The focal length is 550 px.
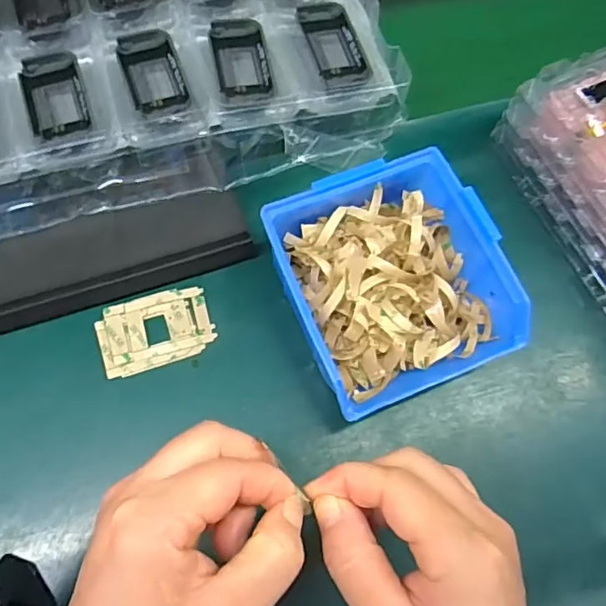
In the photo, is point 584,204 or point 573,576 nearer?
point 573,576

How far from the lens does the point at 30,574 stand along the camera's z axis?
0.246m

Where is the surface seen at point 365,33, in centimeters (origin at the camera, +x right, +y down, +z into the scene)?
(4.4, -19.0, 38.5)

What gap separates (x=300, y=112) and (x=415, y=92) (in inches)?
5.90

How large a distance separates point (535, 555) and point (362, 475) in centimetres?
17.9

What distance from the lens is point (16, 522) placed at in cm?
31.4

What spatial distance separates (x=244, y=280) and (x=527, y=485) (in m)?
0.222

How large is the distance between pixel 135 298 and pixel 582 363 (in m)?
0.303

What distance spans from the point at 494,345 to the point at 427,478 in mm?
137

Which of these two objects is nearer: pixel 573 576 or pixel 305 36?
pixel 573 576

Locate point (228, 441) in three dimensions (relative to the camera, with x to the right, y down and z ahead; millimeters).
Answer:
(-31, 57, 225)

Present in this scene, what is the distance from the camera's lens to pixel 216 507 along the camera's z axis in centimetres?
20.0

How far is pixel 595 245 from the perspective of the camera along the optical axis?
0.366 meters

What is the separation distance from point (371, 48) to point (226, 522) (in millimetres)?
321

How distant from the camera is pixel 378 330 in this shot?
32.5cm

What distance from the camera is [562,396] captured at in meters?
0.359

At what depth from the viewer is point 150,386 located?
13.69 inches

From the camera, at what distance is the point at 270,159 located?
0.374 meters

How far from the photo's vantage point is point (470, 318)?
345 millimetres

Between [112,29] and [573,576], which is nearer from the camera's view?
[573,576]

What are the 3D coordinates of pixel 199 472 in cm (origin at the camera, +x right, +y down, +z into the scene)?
(-3.8, 6.3, 20.2)
